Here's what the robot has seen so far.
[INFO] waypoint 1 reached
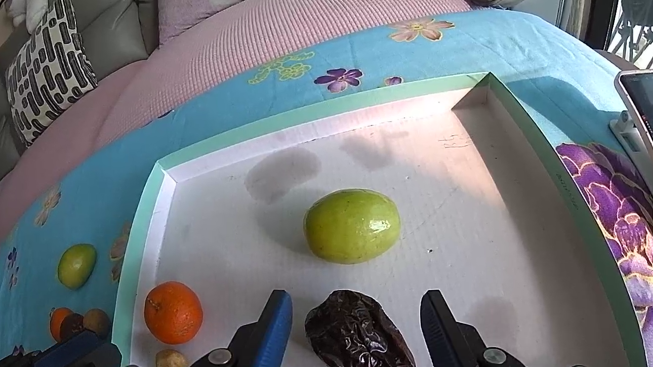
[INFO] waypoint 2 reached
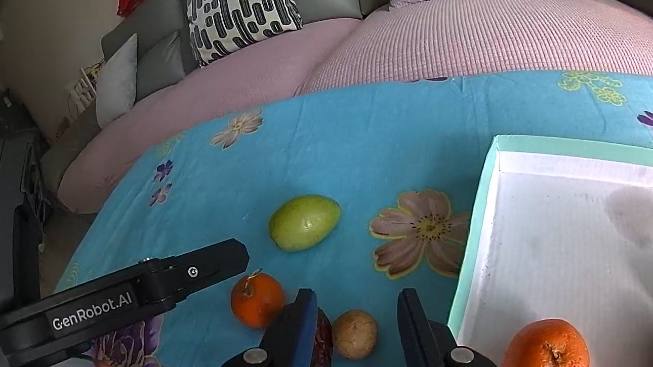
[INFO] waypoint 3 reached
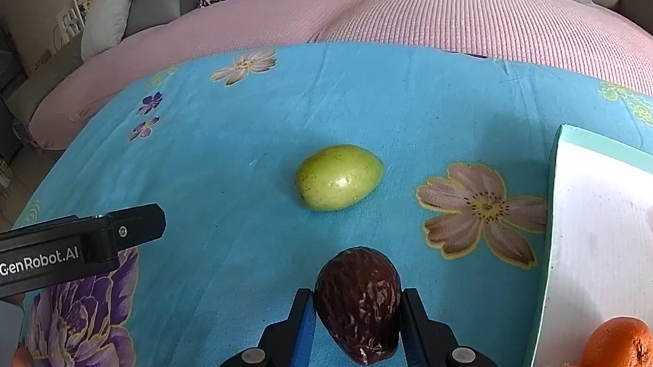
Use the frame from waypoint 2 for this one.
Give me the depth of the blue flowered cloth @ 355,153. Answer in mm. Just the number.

271

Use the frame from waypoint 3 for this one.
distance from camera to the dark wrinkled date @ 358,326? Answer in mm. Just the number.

103

